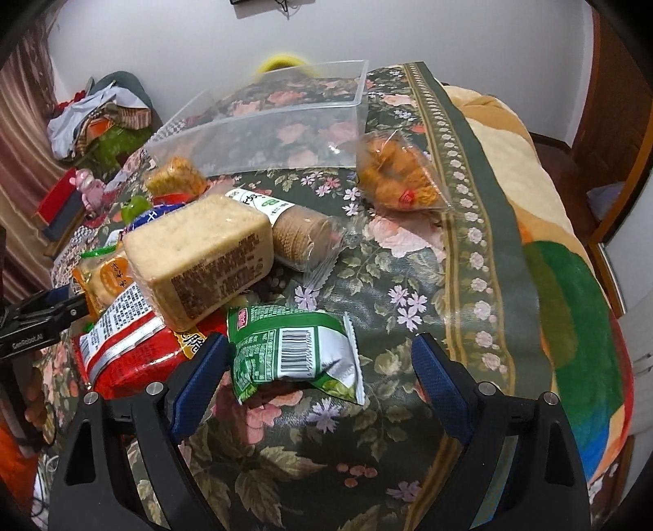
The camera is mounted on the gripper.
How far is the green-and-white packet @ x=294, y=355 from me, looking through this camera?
9.5 cm

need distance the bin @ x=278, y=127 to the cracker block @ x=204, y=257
14.7 cm

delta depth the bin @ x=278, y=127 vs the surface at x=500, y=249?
5.3 cm

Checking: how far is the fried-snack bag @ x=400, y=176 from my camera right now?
14.6 cm

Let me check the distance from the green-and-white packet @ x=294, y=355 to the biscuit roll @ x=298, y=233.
7.2 cm

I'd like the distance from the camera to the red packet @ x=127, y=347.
10.2 cm

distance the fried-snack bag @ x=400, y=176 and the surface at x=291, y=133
10.9 cm

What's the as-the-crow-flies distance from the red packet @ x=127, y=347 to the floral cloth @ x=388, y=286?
15.4 cm

